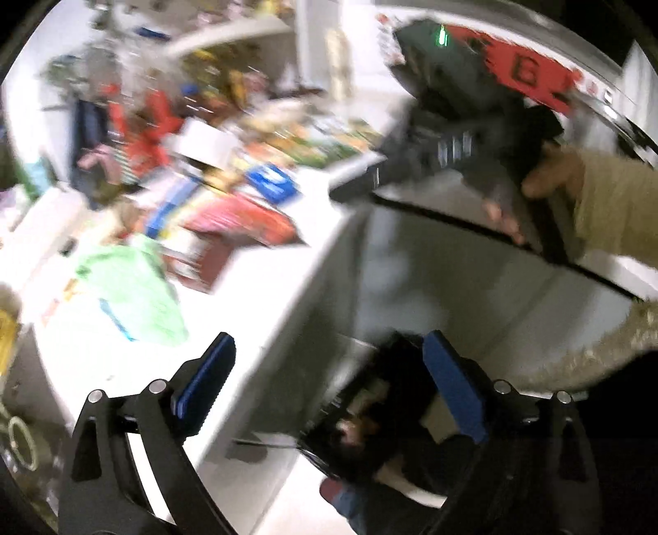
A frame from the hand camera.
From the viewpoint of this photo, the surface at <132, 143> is 34.0 cm away.
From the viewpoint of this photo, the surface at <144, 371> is 17.8 cm away.
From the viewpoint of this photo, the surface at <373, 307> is 74.7 cm away.
